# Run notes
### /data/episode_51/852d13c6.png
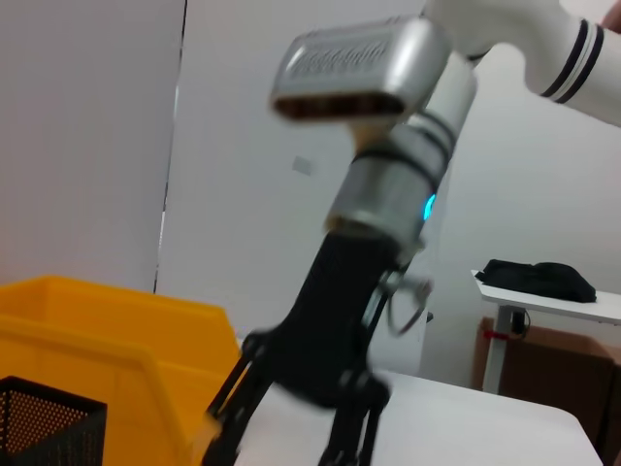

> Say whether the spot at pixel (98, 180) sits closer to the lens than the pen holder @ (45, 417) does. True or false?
False.
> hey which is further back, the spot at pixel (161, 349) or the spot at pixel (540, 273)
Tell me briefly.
The spot at pixel (540, 273) is the farther one.
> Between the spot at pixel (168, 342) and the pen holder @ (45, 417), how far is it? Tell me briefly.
Roughly 0.20 m in a straight line.
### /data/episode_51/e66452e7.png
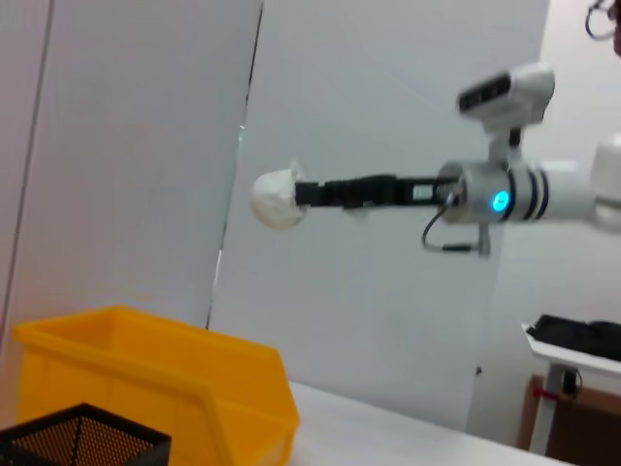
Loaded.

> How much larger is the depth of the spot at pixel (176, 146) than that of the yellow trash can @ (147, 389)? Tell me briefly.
Around 0.29 m deeper.
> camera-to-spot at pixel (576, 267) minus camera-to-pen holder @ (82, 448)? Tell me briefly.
My estimate is 2.17 m.
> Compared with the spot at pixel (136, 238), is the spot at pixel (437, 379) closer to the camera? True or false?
False.
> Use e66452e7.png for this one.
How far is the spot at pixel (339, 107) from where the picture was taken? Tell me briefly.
Maybe 0.87 m.
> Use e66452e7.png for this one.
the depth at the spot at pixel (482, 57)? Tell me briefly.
It's 0.82 m away.
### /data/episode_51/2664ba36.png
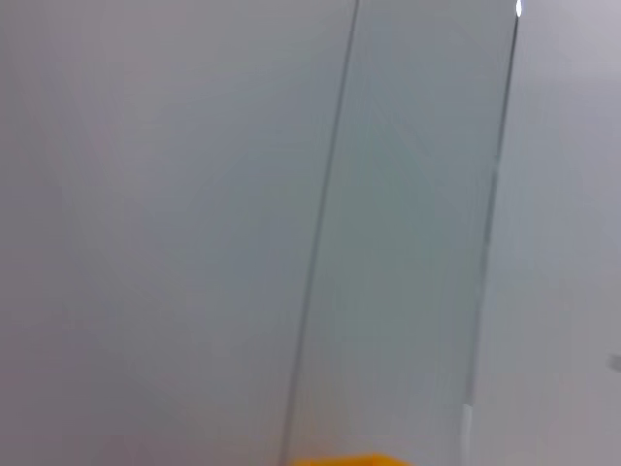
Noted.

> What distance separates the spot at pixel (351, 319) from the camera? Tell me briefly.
It's about 0.67 m away.
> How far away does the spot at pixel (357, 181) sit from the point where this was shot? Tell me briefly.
I'd estimate 0.67 m.
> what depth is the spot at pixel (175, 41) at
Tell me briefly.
Its depth is about 0.50 m.
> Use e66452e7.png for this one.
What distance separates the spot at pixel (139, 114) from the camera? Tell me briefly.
0.66 m, roughly.
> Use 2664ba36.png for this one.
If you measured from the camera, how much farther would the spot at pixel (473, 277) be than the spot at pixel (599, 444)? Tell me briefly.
I'd say 0.12 m.
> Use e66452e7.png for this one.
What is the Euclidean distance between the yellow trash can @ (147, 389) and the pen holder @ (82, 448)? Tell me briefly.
roughly 0.08 m
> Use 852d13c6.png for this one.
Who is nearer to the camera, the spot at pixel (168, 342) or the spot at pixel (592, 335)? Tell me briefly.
The spot at pixel (168, 342) is in front.
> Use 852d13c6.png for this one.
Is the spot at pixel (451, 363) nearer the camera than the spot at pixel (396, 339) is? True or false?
False.
